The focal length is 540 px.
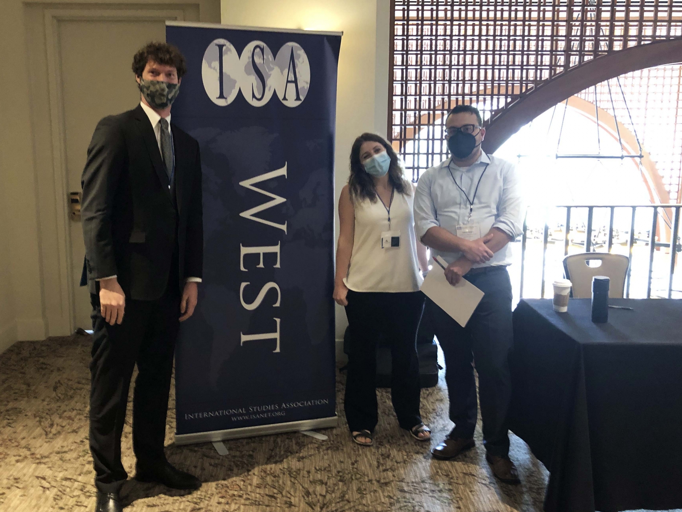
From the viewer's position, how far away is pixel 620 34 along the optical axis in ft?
11.8

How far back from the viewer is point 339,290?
2.40 metres

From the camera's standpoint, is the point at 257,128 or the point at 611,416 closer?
the point at 611,416

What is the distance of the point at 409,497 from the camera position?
2.09 meters

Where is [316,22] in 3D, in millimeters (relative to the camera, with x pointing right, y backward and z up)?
(-142, -3165, 1366)

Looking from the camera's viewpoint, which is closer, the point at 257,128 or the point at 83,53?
the point at 257,128

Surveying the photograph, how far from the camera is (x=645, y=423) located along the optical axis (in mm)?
1845

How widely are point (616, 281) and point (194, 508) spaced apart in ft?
7.06

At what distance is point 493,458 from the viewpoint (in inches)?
87.9

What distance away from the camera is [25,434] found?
251 centimetres

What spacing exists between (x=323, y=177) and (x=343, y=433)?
1.20 m

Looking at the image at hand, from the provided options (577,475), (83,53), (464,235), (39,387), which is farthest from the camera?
(83,53)

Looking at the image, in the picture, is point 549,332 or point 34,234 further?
point 34,234

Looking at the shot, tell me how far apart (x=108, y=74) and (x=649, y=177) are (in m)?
7.47

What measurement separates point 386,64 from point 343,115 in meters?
0.45

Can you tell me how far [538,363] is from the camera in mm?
2084

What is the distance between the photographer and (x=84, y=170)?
175 centimetres

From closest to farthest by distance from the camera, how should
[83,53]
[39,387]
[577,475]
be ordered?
[577,475] < [39,387] < [83,53]

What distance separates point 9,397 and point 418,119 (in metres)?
2.90

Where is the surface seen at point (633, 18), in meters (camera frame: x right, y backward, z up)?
(1.90, -3.57, 1.54)

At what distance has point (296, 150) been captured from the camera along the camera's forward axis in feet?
7.81

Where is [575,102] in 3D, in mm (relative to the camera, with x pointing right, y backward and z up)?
(3250, -7616, 2127)

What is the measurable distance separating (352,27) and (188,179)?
67.4 inches
